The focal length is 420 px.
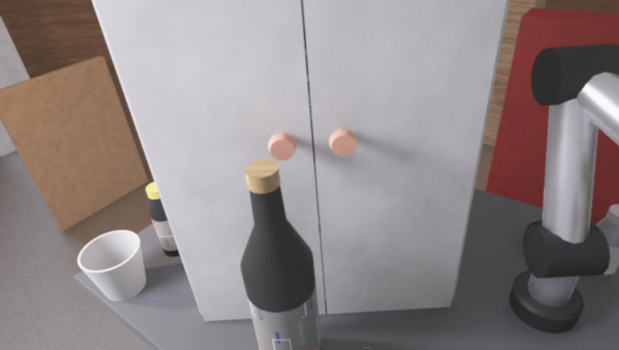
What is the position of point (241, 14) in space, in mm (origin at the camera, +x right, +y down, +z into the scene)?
(-59, -138, 360)

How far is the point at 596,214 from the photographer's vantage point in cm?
185.0

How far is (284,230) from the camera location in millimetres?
397

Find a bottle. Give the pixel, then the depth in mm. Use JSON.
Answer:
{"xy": [278, 269], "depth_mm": 398}

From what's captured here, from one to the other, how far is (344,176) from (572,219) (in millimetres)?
270

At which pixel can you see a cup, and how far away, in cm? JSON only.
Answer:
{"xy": [110, 256], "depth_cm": 66.7}

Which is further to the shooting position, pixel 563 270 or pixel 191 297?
pixel 191 297

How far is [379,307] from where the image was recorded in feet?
1.918

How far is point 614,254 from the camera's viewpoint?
0.575 metres

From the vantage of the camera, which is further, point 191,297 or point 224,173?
point 191,297

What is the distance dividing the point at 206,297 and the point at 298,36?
0.374 m

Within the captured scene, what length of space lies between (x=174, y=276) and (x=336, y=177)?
0.368m

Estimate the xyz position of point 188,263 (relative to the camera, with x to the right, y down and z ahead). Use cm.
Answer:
(-15.4, 11.3, 53.0)

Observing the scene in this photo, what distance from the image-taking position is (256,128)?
42.3 centimetres

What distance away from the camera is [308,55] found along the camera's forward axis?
381 millimetres

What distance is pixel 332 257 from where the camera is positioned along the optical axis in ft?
1.733

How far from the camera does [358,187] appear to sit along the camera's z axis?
0.467 meters

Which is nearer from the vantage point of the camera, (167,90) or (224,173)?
(167,90)

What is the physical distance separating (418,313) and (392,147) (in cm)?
27.5
